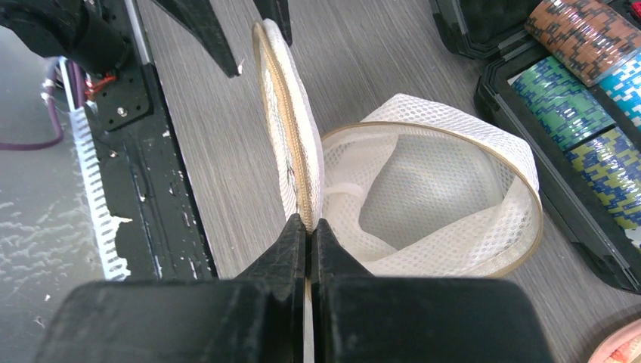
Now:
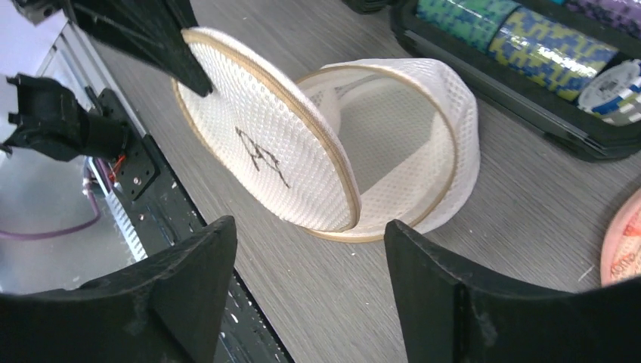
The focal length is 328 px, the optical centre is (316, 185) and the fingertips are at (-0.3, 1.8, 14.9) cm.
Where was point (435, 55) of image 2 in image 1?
[514, 130]
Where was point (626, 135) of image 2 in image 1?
out of view
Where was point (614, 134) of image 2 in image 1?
out of view
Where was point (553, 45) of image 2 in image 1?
[635, 176]
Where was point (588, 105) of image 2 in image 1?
[636, 240]
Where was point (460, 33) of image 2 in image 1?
[549, 122]
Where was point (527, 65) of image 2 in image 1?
[602, 182]
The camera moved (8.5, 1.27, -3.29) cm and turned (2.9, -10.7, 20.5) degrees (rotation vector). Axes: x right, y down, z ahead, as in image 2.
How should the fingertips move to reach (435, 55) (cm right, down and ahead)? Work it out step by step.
In image 1: (514, 130)
Lens distortion: small
Corrected for the turn = (514, 130) rotated by (-2.9, 10.7, -20.5) degrees = (569, 55)
Parallax in x = 569 − 435 = 134 px
Pixels from centre = 569 − 316 = 253 px
Depth = (focal length × move right − pixels from centre × move ahead) ÷ parallax = (328 × 8.5 − 253 × (-3.29)) ÷ 134 = (2788 − (-832.37)) ÷ 134 = 3620.37 ÷ 134 = 27.0 cm
Right of the camera = (x − centre x) × depth ÷ focal length = (435 − 316) × 27.0 ÷ 328 = 9.8 cm
Down from the camera = (y − centre y) × depth ÷ focal length = (55 − 185) × 27.0 ÷ 328 = -10.7 cm
Offset = (right, down, depth) − fingertips = (9.8, -10.7, 27.0) − (-0.3, 1.8, 14.9) = (10.1, -12.5, 12.1) cm
Between the fingers? no
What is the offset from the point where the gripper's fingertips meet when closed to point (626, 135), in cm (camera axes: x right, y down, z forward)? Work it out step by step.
In image 1: out of view, so can't triangulate
Depth ≈ 20.5 cm
Right of the camera ≈ 19.6 cm
Down from the camera ≈ -3.2 cm
Offset = (right, down, depth) − fingertips = (19.6, -3.2, 20.5) − (-0.3, 1.8, 14.9) = (19.9, -5.0, 5.6) cm
Between the fingers? no
